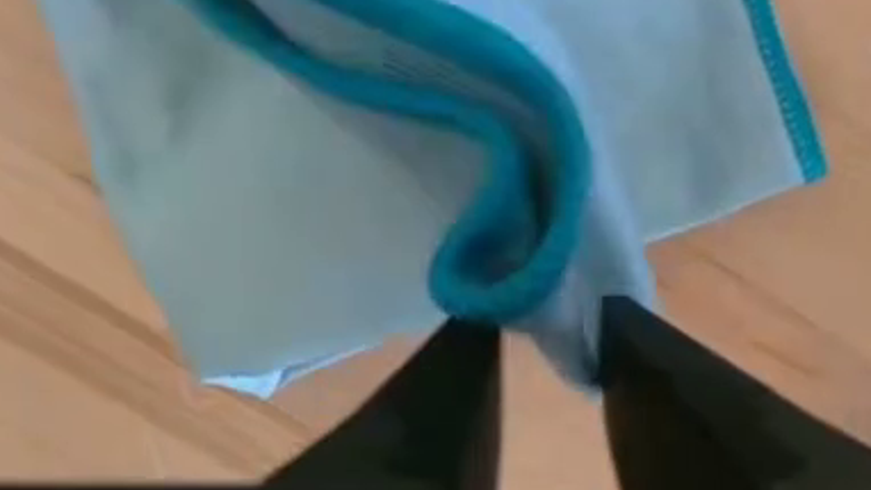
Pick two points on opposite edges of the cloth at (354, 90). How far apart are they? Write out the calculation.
Physical span ~ 18.0 cm
Opposite edges: (74, 90), (799, 90)
Span in the image = 799 - 74 = 725 px
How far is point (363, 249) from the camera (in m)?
0.180
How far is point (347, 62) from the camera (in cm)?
16.1
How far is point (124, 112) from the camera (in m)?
0.180
